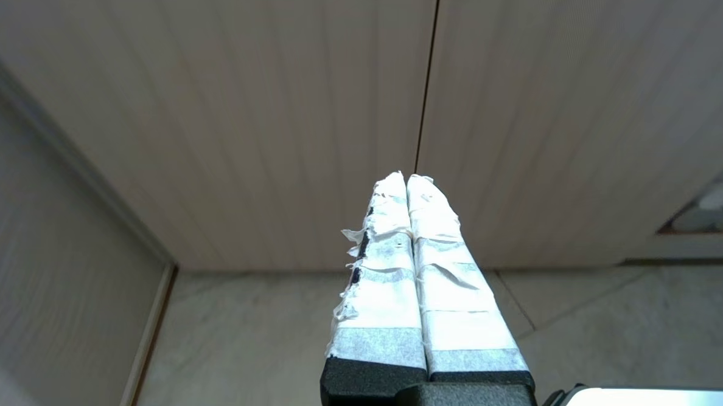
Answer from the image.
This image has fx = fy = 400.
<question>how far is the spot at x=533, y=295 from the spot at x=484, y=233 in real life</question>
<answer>23.6 centimeters</answer>
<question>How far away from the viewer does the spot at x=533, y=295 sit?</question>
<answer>79.3 centimeters</answer>
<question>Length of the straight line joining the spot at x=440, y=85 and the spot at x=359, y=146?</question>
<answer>12.7 centimeters</answer>
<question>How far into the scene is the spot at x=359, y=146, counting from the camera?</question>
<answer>49.2 centimeters</answer>
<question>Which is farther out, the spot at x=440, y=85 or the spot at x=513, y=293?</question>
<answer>the spot at x=513, y=293</answer>
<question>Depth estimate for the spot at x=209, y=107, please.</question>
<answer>44.3 centimeters</answer>
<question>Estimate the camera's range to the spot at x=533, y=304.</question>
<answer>78.1 centimeters</answer>
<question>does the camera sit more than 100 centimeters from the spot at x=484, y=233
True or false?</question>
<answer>false</answer>
